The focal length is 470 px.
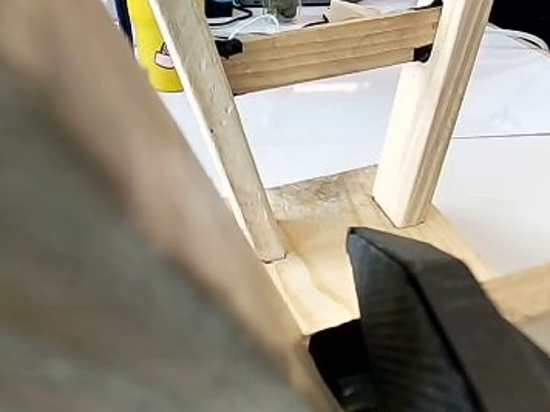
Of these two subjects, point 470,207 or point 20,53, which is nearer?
point 20,53

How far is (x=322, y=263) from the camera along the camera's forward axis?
267mm

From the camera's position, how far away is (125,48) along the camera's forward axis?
0.06m

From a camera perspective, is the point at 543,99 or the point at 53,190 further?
the point at 543,99

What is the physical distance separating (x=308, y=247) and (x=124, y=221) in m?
0.23

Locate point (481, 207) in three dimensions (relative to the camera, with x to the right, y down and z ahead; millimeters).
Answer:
(148, 1, 351)

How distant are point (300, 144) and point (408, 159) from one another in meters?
0.15

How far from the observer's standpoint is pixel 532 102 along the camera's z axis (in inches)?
20.09

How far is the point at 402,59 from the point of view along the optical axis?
24.6 cm

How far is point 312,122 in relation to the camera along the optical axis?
444 mm

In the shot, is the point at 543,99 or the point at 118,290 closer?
the point at 118,290

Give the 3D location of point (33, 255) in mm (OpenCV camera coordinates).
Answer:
(-23, 5, 42)

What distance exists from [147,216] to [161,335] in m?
0.01

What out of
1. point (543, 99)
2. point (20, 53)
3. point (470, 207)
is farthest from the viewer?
point (543, 99)

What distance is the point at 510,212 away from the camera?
1.142 feet

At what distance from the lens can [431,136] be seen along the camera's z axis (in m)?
0.26

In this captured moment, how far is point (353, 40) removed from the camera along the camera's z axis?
22.9cm

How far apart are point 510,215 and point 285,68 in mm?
216

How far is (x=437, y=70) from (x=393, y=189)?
0.235 feet

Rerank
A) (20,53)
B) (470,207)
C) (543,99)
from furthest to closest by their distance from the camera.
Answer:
(543,99) → (470,207) → (20,53)

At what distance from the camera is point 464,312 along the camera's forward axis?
63 millimetres

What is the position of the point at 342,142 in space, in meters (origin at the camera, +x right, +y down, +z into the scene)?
(0.059, -0.056, 0.416)

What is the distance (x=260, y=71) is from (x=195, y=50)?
0.114ft
